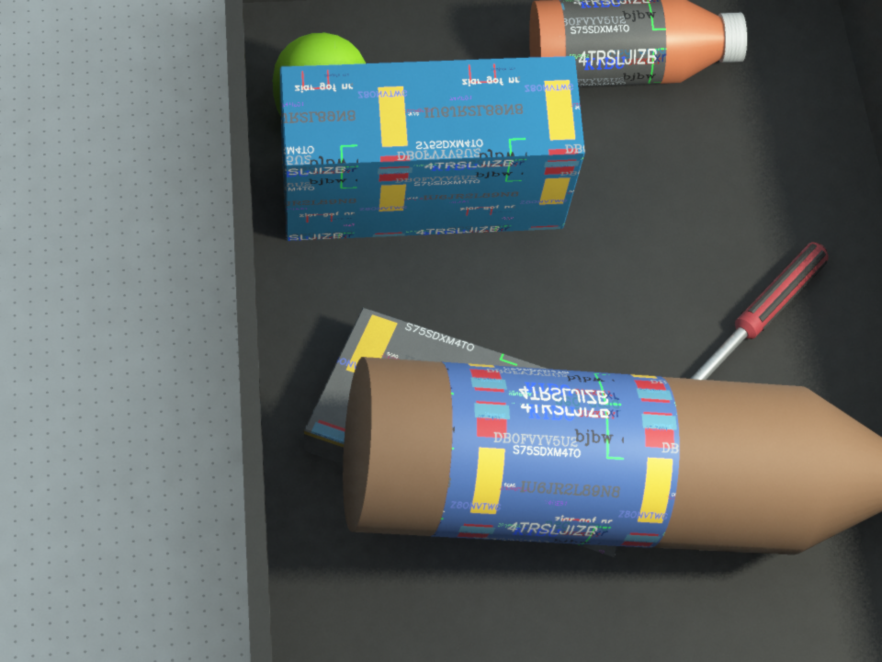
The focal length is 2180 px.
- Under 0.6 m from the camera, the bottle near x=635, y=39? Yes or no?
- no
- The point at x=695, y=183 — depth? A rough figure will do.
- approx. 1.3 m
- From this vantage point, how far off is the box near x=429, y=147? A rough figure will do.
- approx. 1.2 m
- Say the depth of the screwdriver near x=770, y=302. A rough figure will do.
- approx. 1.2 m
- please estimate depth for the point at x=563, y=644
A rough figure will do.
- approx. 1.1 m
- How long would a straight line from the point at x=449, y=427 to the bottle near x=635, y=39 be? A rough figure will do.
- approx. 0.4 m
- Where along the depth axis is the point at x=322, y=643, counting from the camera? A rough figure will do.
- approx. 1.1 m
